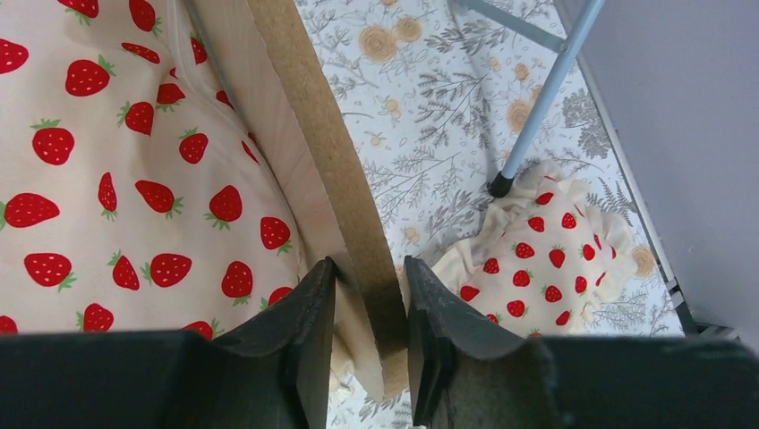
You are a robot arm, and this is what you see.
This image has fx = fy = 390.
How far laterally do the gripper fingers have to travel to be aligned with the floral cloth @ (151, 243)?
For the floral cloth @ (151, 243): 0.102 m left.
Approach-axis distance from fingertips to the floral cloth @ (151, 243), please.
Around 0.021 m to go.
